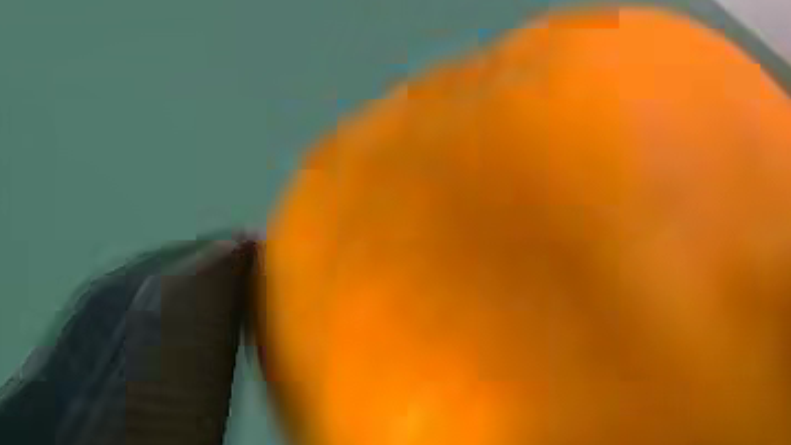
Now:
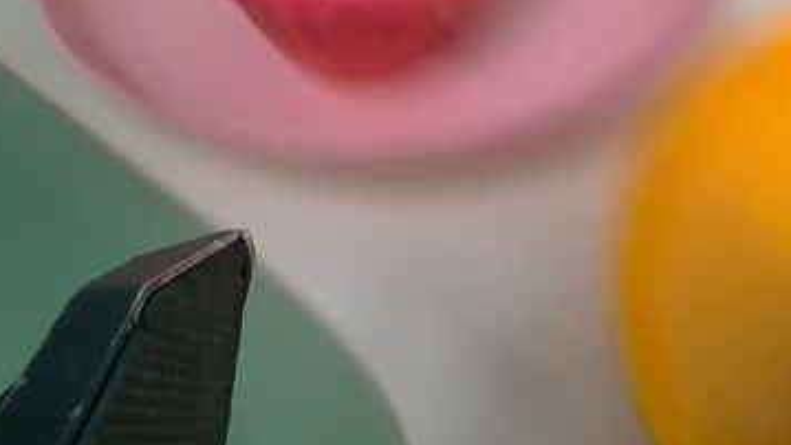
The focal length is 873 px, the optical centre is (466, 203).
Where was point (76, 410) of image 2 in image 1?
on the gripper
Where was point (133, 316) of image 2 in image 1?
on the gripper
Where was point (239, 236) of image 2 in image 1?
on the gripper
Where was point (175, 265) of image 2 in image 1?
on the gripper
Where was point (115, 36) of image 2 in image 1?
out of view
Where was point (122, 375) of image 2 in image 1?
on the gripper
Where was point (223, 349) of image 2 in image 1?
on the gripper
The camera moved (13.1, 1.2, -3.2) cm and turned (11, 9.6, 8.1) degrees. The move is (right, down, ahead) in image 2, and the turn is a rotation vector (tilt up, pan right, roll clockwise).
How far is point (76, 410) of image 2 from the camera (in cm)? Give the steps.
In image 1: it moves with the camera, so can't triangulate
Estimated depth ≈ 6.2 cm
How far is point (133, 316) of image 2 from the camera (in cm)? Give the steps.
In image 1: it moves with the camera, so can't triangulate
Estimated depth ≈ 7.1 cm
